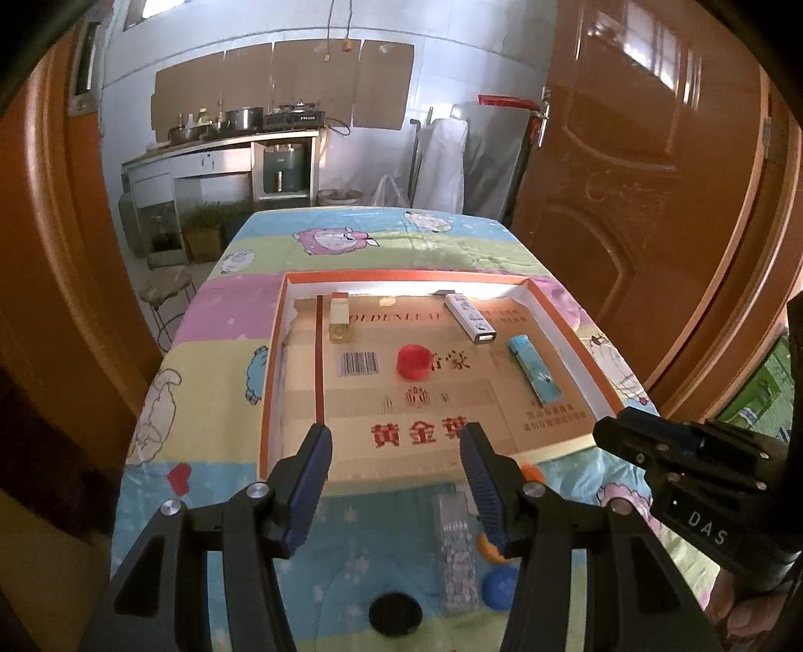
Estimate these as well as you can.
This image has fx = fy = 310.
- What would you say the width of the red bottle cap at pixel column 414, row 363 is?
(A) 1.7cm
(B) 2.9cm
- (B)
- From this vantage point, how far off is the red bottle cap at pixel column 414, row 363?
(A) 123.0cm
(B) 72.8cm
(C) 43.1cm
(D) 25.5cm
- (D)
